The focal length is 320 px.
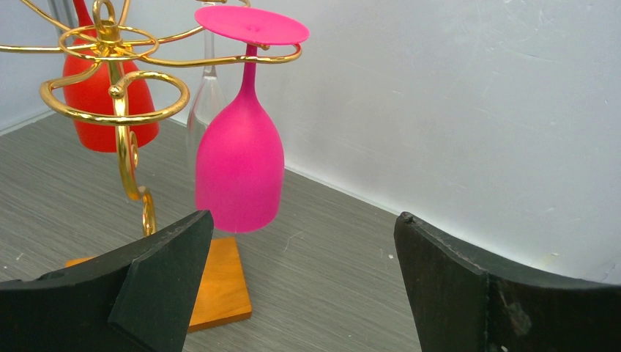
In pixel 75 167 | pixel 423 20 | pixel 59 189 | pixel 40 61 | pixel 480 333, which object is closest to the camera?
pixel 480 333

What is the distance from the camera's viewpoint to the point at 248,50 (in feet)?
0.686

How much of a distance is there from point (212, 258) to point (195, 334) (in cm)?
9.7

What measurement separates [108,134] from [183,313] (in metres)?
0.270

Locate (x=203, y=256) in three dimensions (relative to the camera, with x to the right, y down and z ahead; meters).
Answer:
(-0.046, 0.034, 0.141)

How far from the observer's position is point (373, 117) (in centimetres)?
55.2

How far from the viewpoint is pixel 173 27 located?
0.589 meters

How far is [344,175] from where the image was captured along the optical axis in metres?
0.640

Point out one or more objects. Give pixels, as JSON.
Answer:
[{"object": "rack", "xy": [118, 110]}]

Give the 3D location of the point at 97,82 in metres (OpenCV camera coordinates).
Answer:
(-0.194, -0.090, 0.291)

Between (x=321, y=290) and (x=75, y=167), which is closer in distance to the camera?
(x=321, y=290)

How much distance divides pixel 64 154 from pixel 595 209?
89.3cm

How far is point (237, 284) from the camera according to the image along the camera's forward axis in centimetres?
41.7

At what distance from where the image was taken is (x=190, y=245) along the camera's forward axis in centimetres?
12.3

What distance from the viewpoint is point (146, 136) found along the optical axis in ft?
1.139

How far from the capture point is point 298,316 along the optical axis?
0.424m

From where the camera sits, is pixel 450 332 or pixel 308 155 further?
pixel 308 155

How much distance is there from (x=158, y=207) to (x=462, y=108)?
0.506 metres
